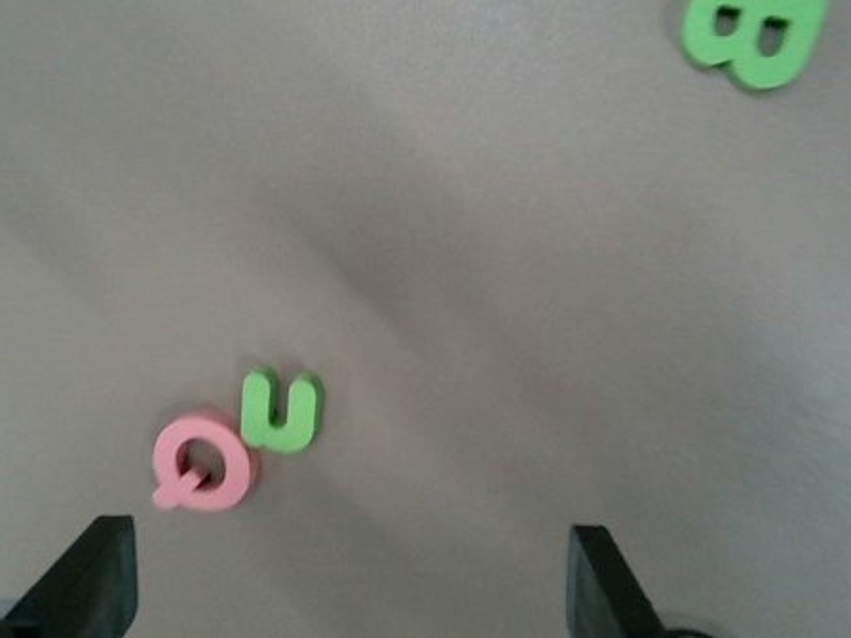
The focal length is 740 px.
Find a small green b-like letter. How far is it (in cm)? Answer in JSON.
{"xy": [737, 6], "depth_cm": 18.6}
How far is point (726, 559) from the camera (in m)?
0.227
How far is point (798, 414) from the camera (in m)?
0.214
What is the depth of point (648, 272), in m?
0.212
